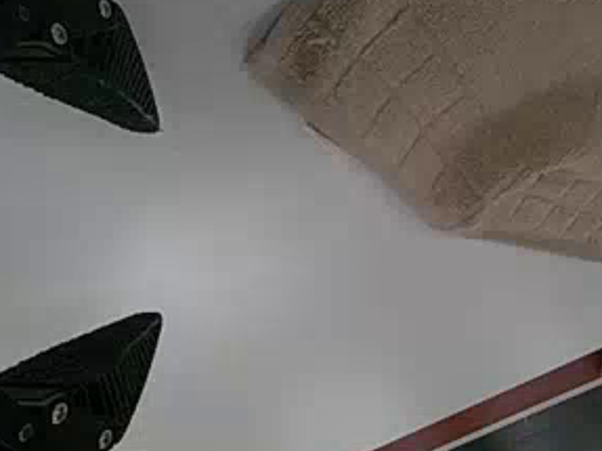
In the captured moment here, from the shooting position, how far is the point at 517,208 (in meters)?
0.308

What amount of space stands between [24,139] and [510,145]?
10.27 inches

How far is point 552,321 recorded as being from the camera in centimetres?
40.9

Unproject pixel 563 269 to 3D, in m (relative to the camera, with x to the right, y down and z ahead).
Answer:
(0.217, 0.037, 0.363)

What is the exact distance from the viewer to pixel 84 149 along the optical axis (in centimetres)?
23.8

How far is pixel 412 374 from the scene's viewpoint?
41.2 cm

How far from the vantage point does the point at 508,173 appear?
0.869 ft

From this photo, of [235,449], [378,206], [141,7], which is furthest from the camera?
[235,449]

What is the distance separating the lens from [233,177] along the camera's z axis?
0.262 m

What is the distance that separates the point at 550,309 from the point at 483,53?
26.1 centimetres

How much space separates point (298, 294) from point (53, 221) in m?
0.157

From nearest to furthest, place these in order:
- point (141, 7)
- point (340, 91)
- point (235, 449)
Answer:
point (141, 7) < point (340, 91) < point (235, 449)

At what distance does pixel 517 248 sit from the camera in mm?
335

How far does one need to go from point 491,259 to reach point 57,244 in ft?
0.960

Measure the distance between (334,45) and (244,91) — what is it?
0.052 m

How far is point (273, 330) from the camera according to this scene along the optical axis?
33.6 cm

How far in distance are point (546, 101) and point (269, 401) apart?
0.310 m

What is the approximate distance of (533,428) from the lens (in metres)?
2.796

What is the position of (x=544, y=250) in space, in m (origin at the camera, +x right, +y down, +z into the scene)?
(0.187, 0.019, 0.337)

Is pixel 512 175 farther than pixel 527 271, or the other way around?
pixel 527 271

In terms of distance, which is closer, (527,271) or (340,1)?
(340,1)

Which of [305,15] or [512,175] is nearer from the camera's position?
[305,15]

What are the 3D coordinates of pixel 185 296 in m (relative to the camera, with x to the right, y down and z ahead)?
(-0.075, 0.047, 0.304)
